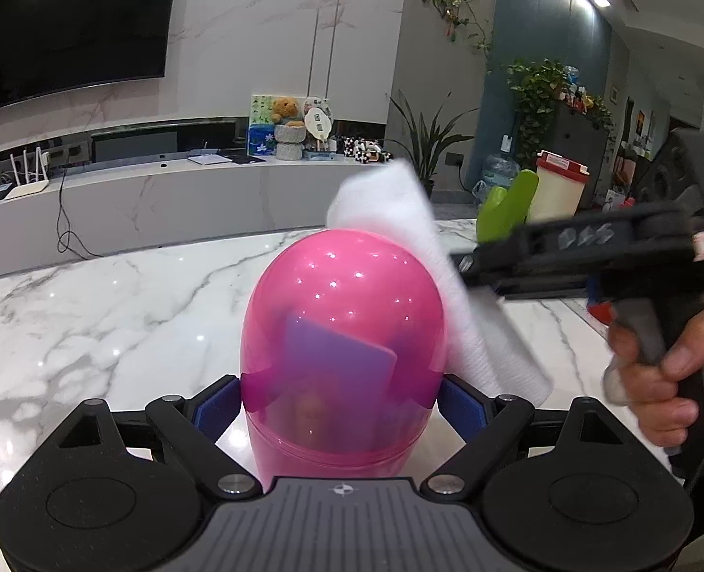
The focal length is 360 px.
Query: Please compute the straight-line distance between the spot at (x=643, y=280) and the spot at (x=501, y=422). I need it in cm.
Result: 9.4 centimeters
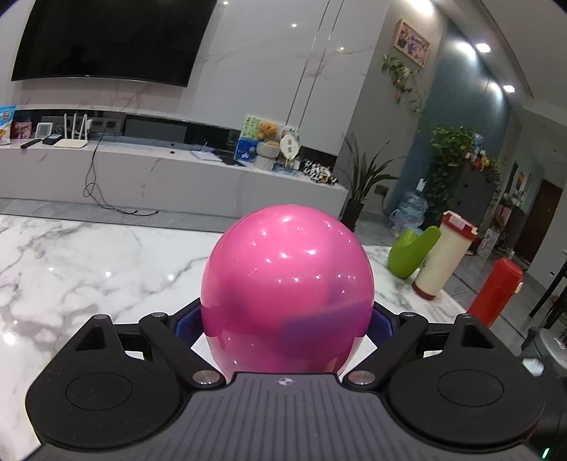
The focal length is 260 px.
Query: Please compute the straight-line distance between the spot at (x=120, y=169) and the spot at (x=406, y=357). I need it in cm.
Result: 146.4 centimeters
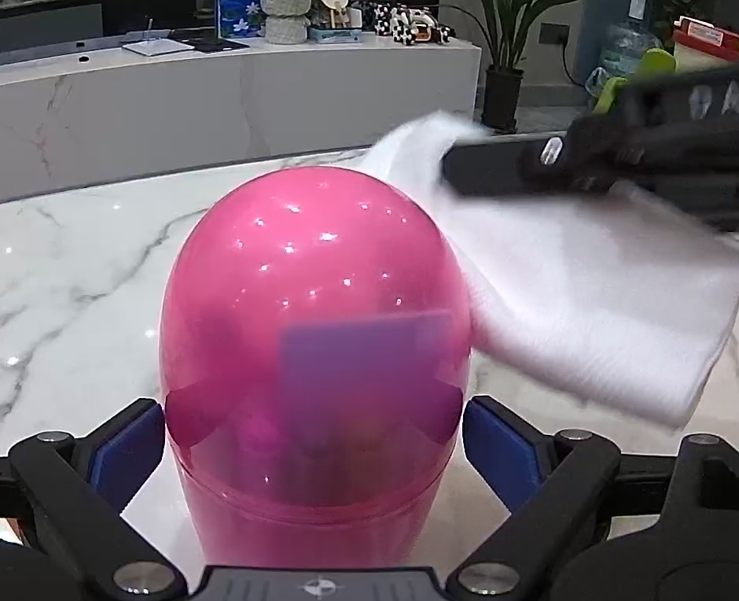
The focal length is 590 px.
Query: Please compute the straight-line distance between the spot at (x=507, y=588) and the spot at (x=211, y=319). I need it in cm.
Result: 7.7 centimeters
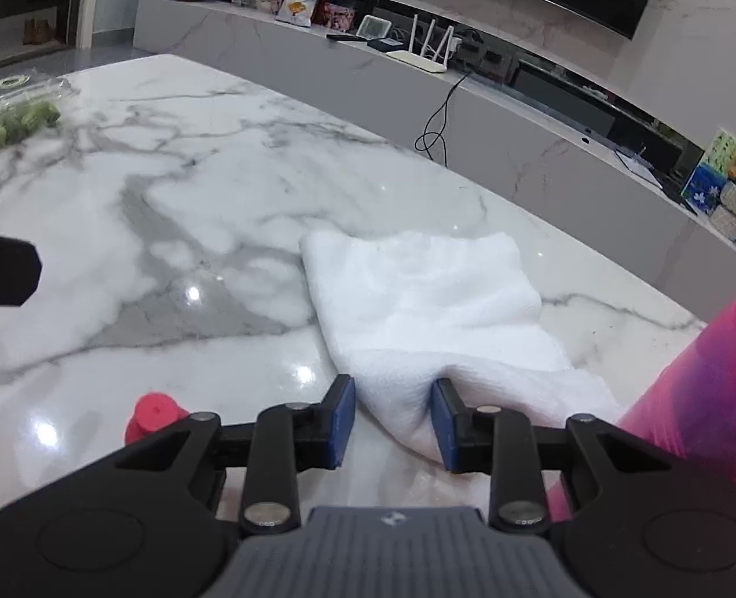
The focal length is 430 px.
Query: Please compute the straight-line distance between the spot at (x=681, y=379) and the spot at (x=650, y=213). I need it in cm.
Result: 129.9 centimeters
